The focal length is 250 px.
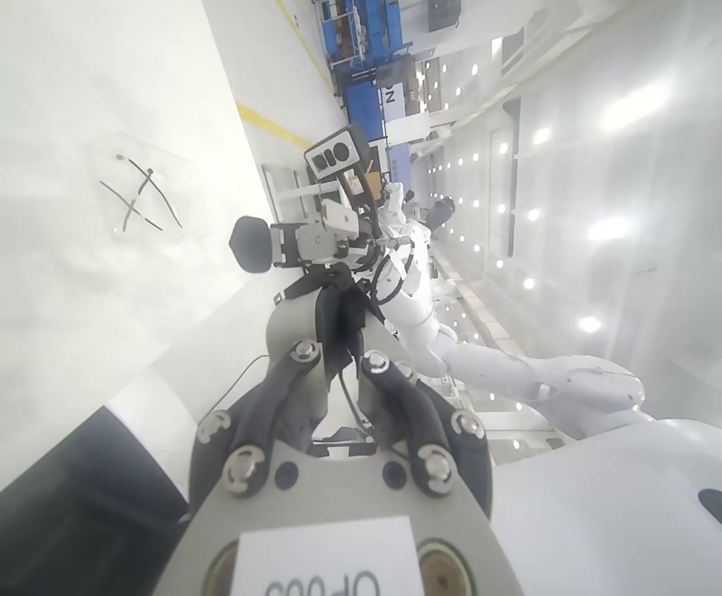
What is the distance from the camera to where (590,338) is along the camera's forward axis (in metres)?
4.573

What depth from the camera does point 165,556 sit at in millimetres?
481

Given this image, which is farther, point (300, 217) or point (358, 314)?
point (300, 217)

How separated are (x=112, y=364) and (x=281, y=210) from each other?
6.917 feet

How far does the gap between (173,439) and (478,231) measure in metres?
7.356

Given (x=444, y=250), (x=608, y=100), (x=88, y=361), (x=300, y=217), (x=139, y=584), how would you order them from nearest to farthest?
(x=88, y=361), (x=139, y=584), (x=300, y=217), (x=608, y=100), (x=444, y=250)

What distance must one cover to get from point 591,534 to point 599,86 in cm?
624.9

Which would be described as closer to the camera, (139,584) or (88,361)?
(88,361)

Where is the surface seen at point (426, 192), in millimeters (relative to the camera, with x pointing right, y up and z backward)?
(2133, 2769, -6737)

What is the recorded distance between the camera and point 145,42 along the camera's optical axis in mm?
316

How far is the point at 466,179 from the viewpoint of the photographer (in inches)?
252.86

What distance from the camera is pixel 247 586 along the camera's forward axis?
0.043m

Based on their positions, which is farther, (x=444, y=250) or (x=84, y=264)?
(x=444, y=250)

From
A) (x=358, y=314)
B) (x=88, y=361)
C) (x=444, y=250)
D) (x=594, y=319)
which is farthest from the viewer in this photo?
(x=444, y=250)

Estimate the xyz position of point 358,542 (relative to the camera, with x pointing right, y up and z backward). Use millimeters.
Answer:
(2, -47, -48)

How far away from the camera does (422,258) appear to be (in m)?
0.365

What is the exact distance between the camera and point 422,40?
4580mm

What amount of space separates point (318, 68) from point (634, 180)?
5.012 m

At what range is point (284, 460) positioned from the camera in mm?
63

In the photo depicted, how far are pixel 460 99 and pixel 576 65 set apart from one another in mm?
2219

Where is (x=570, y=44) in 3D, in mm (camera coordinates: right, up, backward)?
(3705, 4163, -4168)

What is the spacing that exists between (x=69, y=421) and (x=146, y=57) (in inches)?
16.39

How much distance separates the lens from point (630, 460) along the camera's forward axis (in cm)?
27.1
